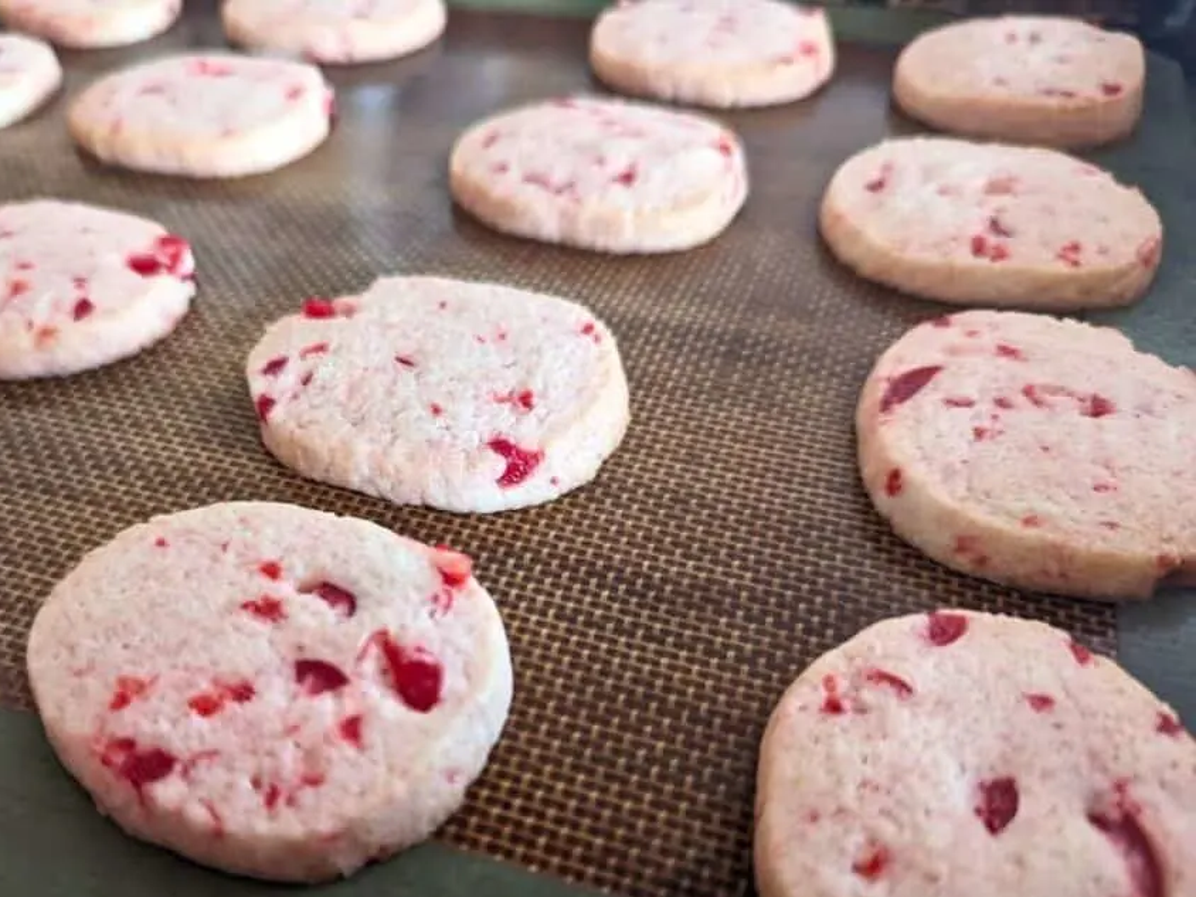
Q1. width of the cookie seen at 271,685?
A1. ~5.0 centimetres.

